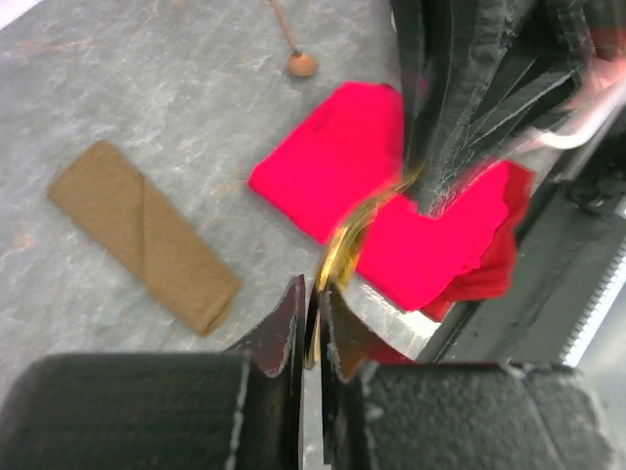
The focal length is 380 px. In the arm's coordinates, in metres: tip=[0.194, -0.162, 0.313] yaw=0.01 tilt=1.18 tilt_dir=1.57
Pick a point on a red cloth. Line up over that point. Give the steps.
Red cloth: at (426, 263)
Going straight down, the gripper lands at: (308, 332)
Gap right in the image ≈ 0.135 m
Gap up in the image ≈ 0.074 m
Image right, in the arm's axes = (cos(yaw), sin(yaw)) = (cos(0.01), sin(0.01)) = (1.000, 0.010)
Image up, in the arm's axes = (-sin(yaw), cos(yaw)) = (-0.010, 1.000)
Move = gap right × image right + gap up × image up = 0.135 × (1.000, 0.010) + 0.074 × (-0.010, 1.000) = (0.134, 0.075) m
New position = tip + move = (0.194, -0.162) + (0.134, 0.075) = (0.328, -0.087) m
Distance to move = √(0.134² + 0.075²) = 0.154 m
Lined up before the move (within 0.02 m)? 0.154 ≥ 0.02, so no
